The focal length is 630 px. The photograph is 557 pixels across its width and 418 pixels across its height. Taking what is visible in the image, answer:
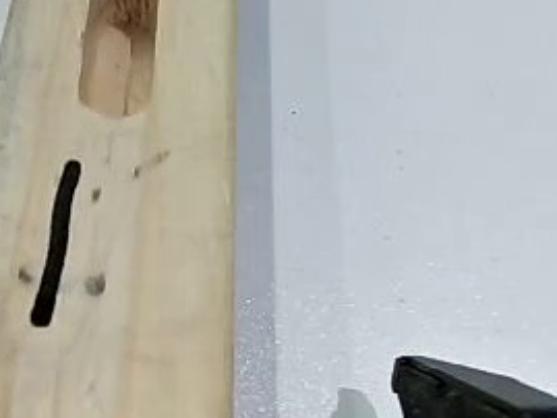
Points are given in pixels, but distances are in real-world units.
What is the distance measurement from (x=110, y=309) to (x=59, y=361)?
1.0 cm

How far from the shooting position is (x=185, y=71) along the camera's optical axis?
11.0cm

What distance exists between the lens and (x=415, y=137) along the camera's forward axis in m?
0.151

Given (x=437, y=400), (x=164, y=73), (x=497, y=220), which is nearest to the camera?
(x=437, y=400)

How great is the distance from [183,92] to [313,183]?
0.041 meters

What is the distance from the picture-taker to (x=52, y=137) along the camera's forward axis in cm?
10.4

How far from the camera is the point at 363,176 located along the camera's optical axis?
142mm

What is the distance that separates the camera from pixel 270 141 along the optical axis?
14.1 centimetres

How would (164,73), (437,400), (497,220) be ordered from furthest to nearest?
1. (497,220)
2. (164,73)
3. (437,400)

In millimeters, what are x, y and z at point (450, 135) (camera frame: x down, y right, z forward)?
(-15, 36, 153)

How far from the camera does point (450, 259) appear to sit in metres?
0.135

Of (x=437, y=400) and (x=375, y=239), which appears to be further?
(x=375, y=239)

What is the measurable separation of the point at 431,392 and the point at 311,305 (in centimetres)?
3.8

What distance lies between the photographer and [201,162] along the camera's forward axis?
0.325 ft

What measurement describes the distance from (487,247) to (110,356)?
87 millimetres

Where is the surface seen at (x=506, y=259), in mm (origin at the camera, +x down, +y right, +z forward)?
(11, 45, 138)

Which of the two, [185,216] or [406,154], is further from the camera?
[406,154]

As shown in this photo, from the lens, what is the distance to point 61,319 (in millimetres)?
82

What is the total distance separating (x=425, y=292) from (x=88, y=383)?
0.074 meters

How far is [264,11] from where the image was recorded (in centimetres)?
16.1

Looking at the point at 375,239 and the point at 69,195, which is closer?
the point at 69,195

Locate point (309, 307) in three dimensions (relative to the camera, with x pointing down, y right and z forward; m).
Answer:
(0.019, 0.006, 0.123)

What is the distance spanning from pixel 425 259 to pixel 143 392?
0.073 metres
